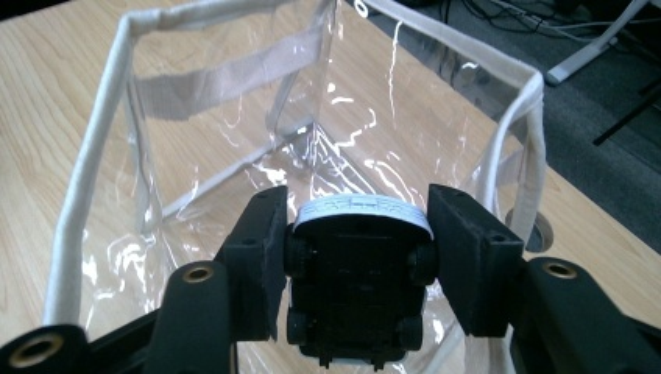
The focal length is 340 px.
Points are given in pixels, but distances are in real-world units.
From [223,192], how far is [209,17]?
0.610ft

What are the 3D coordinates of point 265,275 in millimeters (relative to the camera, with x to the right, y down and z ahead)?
(-14, 19, 72)

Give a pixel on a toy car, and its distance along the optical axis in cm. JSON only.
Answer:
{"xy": [359, 284], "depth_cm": 9.3}

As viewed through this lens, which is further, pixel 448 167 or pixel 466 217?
pixel 448 167

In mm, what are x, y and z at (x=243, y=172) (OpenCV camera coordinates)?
(-83, -14, 326)

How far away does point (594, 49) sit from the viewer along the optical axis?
1421 millimetres

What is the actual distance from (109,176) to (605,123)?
5.261 ft

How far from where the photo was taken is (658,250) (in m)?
1.052

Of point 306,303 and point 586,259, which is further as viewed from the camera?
point 586,259

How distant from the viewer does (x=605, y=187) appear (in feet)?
3.758

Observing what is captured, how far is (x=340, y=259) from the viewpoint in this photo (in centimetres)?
9.2

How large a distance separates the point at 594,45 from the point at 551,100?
0.384 metres

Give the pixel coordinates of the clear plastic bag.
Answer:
(102, 179)

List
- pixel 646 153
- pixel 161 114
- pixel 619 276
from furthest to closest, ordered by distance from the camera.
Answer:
pixel 646 153, pixel 619 276, pixel 161 114

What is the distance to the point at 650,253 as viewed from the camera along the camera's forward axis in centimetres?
33.4

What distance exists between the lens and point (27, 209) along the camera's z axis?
0.948ft

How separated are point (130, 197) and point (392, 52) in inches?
13.34

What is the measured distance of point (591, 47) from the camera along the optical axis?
56.06 inches

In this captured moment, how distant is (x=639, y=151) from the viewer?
1232 millimetres
